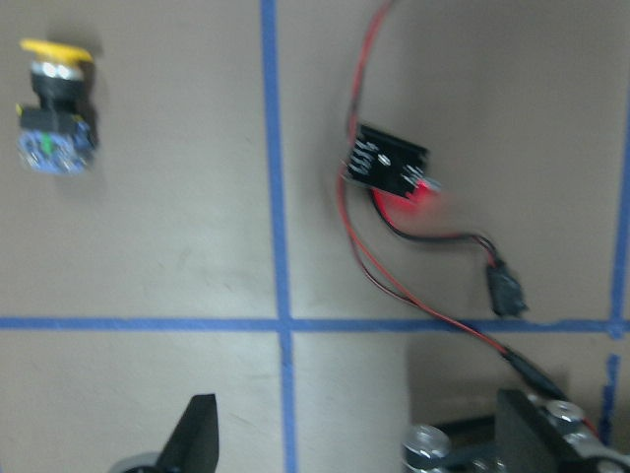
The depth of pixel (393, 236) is 33.0 cm.
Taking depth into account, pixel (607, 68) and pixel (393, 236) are 18.2 cm apart.
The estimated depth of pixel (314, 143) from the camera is 31.9 cm.
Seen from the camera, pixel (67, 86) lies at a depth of 29.9 cm.
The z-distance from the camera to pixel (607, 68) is 30.5 cm.
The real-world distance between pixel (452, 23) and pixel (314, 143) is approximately 12.0 cm.
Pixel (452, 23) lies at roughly 30.0 cm from the camera.
